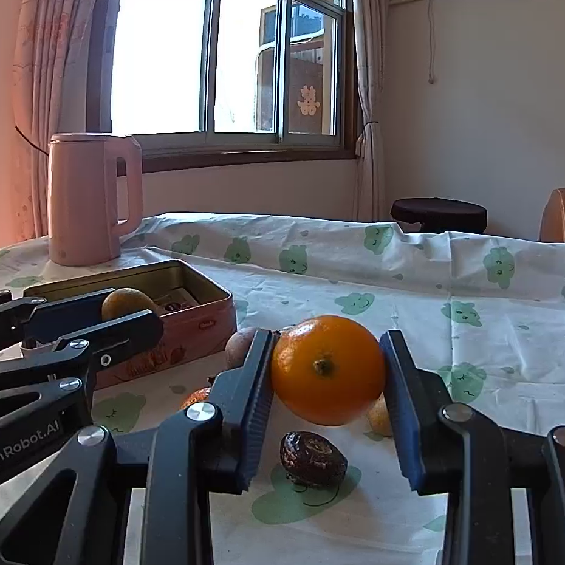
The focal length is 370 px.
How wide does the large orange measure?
about 3.1 cm
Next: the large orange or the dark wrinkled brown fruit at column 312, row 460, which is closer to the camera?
the large orange
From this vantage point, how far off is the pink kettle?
about 50.6 cm
